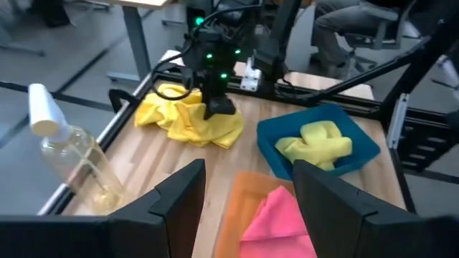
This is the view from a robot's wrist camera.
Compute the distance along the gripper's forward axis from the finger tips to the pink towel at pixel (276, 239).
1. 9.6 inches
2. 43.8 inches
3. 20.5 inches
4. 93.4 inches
1.

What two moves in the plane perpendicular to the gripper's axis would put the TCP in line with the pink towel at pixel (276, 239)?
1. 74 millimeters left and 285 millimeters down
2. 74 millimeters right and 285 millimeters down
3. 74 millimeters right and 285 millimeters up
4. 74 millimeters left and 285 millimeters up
2.

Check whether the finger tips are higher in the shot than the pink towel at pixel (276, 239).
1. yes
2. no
1.

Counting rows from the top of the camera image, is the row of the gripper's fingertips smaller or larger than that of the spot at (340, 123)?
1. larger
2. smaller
1.

